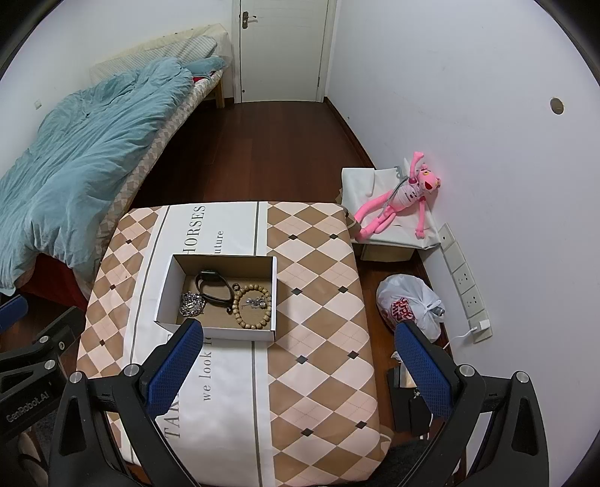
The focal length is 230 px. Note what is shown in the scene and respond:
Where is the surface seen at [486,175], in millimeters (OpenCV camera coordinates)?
(568, -240, 496)

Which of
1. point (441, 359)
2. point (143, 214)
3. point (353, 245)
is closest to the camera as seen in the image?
point (441, 359)

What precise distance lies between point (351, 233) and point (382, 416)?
0.645m

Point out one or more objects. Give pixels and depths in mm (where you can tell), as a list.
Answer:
- white plastic bag [409,307]: 659 mm
- open white cardboard box [165,292]: 314 mm
- silver chain [191,304]
- chequered cloth [319,300]: 395 mm
- pink plush toy [401,195]: 818 mm
- wooden bead bracelet [252,306]

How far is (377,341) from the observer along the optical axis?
0.777 metres

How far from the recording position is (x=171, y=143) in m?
1.478

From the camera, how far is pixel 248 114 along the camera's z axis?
179.3 cm

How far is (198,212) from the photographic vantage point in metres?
0.488

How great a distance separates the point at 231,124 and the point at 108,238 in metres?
1.568

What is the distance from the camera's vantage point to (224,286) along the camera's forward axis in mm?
394

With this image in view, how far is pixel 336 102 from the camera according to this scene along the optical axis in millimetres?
1768

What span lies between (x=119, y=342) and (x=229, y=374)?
0.224 metres

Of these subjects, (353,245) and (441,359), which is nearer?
(441,359)

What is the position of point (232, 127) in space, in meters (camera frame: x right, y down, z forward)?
(-0.539, -1.048, 1.638)

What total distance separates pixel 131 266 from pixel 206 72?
164.4 cm

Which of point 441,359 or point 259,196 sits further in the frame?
point 259,196

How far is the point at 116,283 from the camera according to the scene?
1.216 ft

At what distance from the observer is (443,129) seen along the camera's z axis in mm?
632
